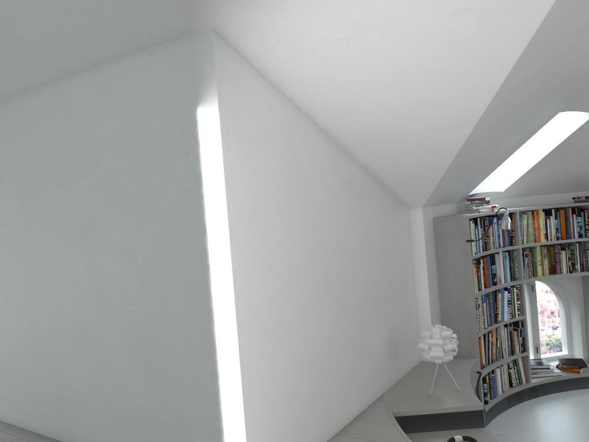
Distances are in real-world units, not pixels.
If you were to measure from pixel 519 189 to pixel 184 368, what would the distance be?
4.36m

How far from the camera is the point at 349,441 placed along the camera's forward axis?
3.50m

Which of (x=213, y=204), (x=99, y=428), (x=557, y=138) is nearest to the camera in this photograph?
(x=213, y=204)

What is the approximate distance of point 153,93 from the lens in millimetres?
3041

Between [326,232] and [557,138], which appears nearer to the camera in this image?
[326,232]

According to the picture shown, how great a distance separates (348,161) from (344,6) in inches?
64.2

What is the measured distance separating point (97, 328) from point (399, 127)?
2.47 metres

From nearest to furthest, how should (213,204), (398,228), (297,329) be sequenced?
(213,204) → (297,329) → (398,228)

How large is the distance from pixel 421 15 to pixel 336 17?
0.41 metres

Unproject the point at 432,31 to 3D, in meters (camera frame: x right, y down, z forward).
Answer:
(0.68, -0.94, 2.52)

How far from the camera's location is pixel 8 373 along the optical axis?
13.9ft

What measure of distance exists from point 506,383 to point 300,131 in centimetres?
375

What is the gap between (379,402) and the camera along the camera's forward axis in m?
4.10

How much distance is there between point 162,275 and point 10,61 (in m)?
1.81

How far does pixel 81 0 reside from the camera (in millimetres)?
2695

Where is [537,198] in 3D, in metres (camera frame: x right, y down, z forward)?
(2.83, -0.26, 5.97)

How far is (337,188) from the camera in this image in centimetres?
380

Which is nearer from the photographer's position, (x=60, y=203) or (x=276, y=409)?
(x=276, y=409)

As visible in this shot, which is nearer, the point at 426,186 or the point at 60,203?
the point at 60,203

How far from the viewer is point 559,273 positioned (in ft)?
18.8

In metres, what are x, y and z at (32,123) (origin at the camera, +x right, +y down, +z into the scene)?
(-1.94, -0.72, 3.79)

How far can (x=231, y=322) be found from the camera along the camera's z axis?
2.83 meters

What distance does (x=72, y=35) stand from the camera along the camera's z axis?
3.02m
